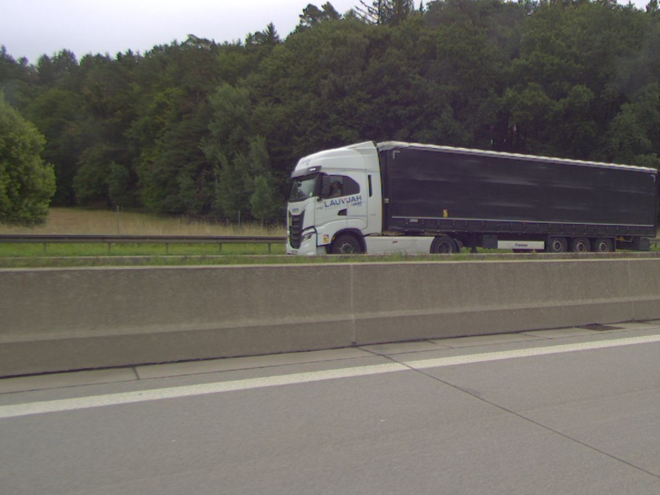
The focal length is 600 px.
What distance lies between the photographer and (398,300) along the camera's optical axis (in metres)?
7.81

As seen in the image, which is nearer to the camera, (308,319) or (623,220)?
(308,319)

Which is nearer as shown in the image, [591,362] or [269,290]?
[591,362]

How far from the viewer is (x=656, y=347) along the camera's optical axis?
6.86 m

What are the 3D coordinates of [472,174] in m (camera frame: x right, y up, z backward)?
(5.30, 2.63, -21.66)

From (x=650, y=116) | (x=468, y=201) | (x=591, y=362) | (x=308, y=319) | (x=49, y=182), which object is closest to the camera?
(x=591, y=362)

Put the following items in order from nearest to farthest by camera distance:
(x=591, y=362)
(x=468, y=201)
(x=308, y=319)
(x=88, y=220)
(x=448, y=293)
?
(x=591, y=362), (x=308, y=319), (x=448, y=293), (x=468, y=201), (x=88, y=220)

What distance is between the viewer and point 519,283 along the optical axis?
337 inches

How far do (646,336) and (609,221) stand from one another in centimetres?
1883

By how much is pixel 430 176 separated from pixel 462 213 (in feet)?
5.97

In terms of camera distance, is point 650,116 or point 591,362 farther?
point 650,116

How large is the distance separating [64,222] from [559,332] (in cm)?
2364

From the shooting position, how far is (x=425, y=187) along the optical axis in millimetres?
20923

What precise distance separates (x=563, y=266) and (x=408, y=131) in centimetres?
6184

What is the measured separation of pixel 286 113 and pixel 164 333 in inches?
2966

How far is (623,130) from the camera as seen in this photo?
5874 centimetres

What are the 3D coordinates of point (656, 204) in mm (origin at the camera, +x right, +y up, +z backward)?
(14822, 1858, -25404)

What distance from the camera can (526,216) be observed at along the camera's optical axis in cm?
2269

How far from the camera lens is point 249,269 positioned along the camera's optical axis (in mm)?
7112

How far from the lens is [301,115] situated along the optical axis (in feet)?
256

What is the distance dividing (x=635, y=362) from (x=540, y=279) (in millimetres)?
2680

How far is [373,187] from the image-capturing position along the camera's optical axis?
67.3 feet

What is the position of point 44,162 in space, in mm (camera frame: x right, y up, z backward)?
(-15031, 4412, -34256)
